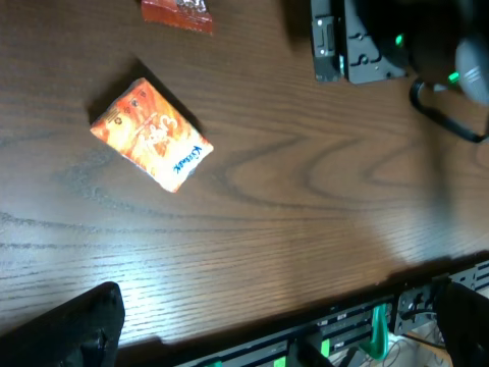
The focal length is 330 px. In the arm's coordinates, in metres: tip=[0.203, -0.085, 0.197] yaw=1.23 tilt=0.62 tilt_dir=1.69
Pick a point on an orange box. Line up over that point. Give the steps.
Orange box: at (142, 127)
Going straight down, the gripper lands at: (137, 182)
Error right in the image ≈ -0.001 m
Error up in the image ≈ 0.044 m
Image right, in the arm's axes = (cos(yaw), sin(yaw)) = (cos(1.23), sin(1.23)) = (0.334, 0.942)
Image up, in the arm's axes = (-sin(yaw), cos(yaw)) = (-0.942, 0.334)
Move = error right * image right + error up * image up = -0.001 * (0.334, 0.942) + 0.044 * (-0.942, 0.334) = (-0.042, 0.014) m
Goal = tip + move = (0.203, -0.085) + (-0.042, 0.014) = (0.161, -0.071) m
Distance to move = sqrt((-0.042)^2 + 0.014^2) = 0.044 m
Lined up to begin with (within 0.02 m)? 0.044 >= 0.02, so no
